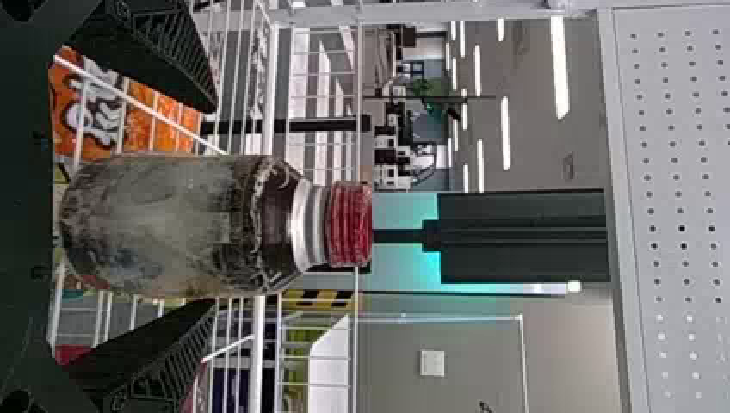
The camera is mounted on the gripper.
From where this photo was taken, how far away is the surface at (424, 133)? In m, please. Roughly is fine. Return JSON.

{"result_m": 9.70}

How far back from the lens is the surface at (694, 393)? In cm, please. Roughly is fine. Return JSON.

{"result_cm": 32}

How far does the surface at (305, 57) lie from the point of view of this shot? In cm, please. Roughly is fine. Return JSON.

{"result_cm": 356}

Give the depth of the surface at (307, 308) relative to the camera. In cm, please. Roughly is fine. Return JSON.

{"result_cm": 196}

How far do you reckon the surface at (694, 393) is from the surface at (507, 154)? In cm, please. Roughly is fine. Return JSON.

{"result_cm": 601}

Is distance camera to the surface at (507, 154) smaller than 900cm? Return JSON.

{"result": true}

